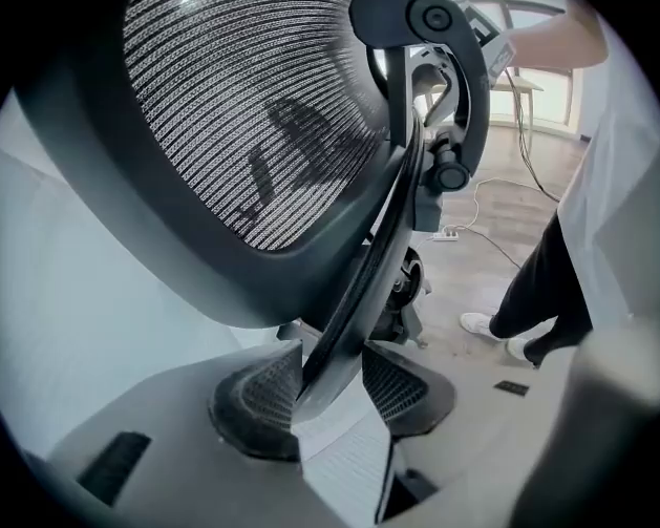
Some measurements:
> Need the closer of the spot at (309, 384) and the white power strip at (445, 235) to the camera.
the spot at (309, 384)
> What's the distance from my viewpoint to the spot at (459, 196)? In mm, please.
1117 millimeters
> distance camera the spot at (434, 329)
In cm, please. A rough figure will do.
82 centimeters
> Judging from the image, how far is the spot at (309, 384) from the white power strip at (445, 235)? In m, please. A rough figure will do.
1.35 meters
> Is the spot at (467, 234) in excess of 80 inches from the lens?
no
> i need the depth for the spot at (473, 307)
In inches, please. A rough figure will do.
29 inches
